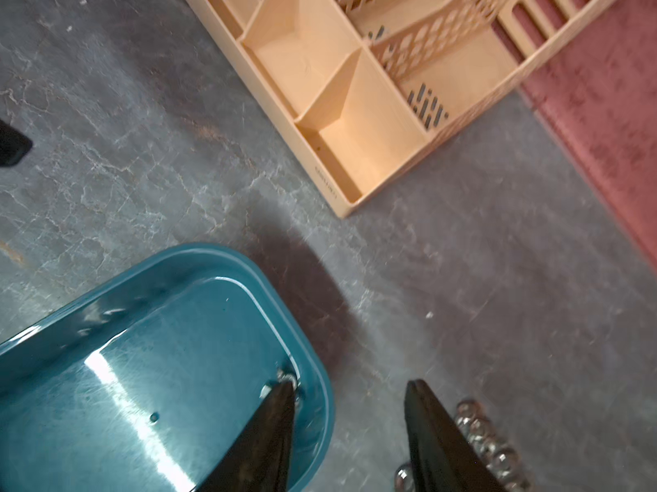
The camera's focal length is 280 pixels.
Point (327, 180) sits 237 millimeters from the camera.
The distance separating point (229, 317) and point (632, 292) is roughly 479 millimeters.
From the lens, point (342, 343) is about 258 millimeters away.
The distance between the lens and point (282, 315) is 190 millimeters.
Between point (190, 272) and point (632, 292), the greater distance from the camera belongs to point (632, 292).
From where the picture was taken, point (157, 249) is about 245 millimeters away.
